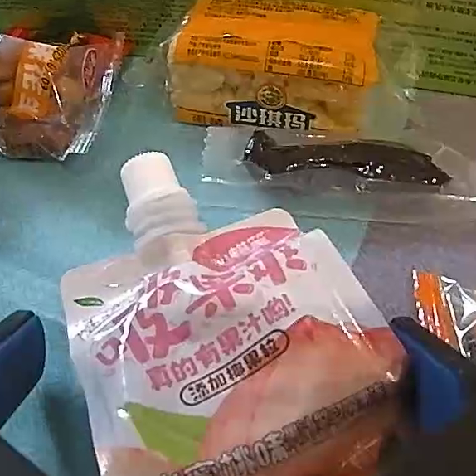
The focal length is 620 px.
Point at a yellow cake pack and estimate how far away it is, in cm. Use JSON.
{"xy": [274, 72], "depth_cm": 20.4}
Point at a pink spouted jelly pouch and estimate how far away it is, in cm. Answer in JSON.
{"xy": [232, 346], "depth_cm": 11.6}
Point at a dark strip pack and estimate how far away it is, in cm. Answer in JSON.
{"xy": [348, 163], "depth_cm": 19.2}
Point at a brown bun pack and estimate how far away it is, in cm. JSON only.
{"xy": [41, 97], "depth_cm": 21.1}
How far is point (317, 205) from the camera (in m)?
0.194
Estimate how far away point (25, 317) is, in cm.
12.5
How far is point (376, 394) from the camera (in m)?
0.108
